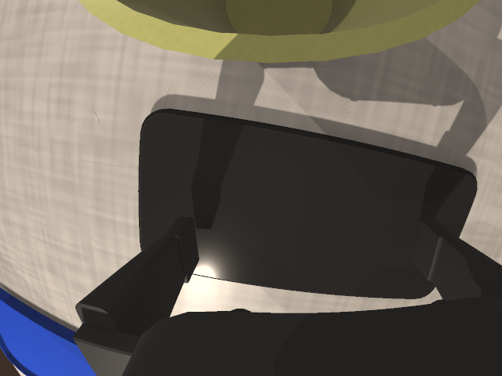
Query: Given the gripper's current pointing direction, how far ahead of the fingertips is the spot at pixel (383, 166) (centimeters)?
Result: 1.3
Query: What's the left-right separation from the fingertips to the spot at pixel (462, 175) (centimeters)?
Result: right: 7.3
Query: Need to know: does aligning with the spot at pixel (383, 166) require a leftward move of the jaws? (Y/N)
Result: N
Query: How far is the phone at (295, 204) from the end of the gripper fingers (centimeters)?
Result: 1.8
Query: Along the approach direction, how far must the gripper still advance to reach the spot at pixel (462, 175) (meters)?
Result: 0.014
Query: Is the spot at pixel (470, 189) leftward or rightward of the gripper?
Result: right
